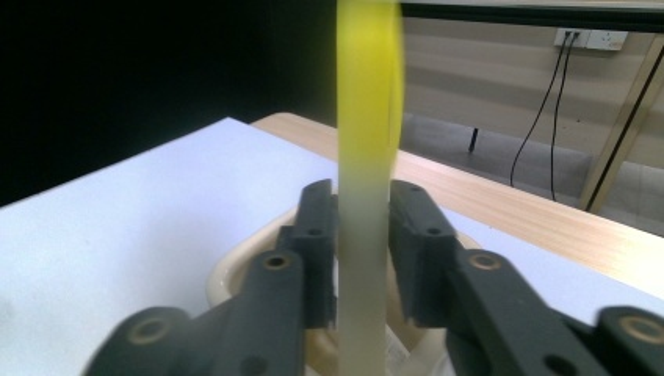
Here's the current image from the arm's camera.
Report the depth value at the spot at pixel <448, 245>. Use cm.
7.4 centimetres
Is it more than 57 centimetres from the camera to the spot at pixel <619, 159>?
yes
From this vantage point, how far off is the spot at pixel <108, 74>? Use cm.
53.4 centimetres
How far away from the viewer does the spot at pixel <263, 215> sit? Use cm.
31.5 centimetres
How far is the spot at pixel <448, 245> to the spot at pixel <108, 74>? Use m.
0.624 metres
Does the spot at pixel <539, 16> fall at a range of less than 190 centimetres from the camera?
yes
